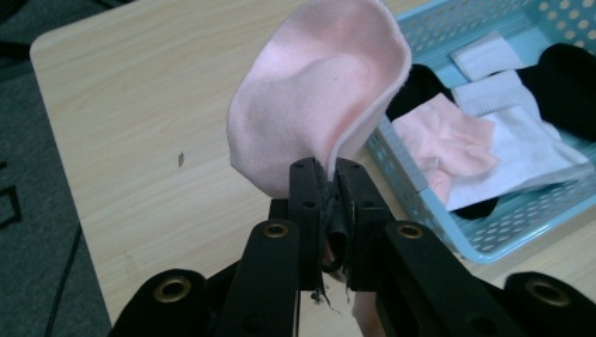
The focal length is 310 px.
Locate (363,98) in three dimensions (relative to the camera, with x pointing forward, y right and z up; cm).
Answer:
(12.2, 2.6, 2.8)

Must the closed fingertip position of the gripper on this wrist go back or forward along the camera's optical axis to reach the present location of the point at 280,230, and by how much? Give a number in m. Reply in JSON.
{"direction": "back", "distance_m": 0.040}

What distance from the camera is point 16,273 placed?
919 mm

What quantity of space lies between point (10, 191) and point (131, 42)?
0.99m

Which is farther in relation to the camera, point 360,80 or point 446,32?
point 446,32

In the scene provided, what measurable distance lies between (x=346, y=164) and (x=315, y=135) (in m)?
0.02

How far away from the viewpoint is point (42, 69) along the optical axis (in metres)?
0.35

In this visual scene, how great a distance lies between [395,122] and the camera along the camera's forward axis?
31.1 centimetres

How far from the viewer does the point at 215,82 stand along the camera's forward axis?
34.4 centimetres

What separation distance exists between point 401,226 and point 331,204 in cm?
2.5

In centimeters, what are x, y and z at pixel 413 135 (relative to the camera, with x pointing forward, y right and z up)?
(30.5, 11.6, 3.3)

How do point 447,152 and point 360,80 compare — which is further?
point 447,152

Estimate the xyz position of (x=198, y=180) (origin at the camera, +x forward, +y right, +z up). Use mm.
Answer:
(312, -101, -12)

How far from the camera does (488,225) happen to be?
0.944 feet

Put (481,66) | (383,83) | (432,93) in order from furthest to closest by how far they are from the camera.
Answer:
(481,66)
(432,93)
(383,83)

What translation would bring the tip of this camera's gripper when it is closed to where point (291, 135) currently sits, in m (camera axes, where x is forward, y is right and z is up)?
(0.015, -0.012, 0.021)

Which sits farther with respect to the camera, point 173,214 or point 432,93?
point 432,93

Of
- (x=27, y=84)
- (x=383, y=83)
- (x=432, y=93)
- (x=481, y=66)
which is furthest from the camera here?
(x=27, y=84)

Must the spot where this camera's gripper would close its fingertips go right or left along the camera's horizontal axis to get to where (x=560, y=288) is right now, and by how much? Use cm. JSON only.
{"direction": "right", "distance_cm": 4.0}

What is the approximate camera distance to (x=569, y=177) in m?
0.28

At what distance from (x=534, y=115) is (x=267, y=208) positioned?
0.29m

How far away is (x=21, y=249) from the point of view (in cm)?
93.8

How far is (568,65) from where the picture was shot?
0.34 m

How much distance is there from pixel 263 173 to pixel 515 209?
27.6cm

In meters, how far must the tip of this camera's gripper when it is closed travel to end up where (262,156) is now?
0.04

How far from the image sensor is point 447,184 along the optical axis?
0.29 meters

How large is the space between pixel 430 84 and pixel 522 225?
0.539ft
